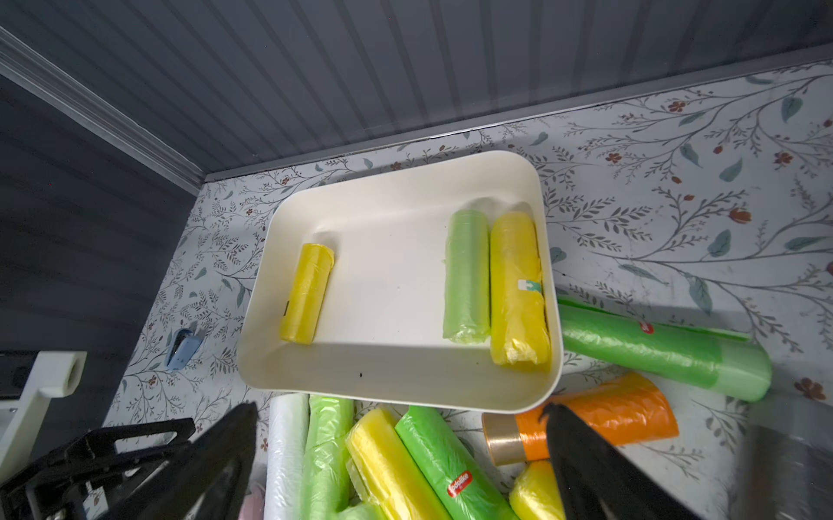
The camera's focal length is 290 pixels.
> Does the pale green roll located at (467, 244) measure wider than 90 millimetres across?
No.
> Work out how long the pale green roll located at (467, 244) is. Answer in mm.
145 millimetres.
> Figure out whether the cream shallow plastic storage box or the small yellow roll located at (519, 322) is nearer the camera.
The small yellow roll.
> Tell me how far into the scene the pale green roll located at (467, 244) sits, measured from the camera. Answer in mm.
337 millimetres.
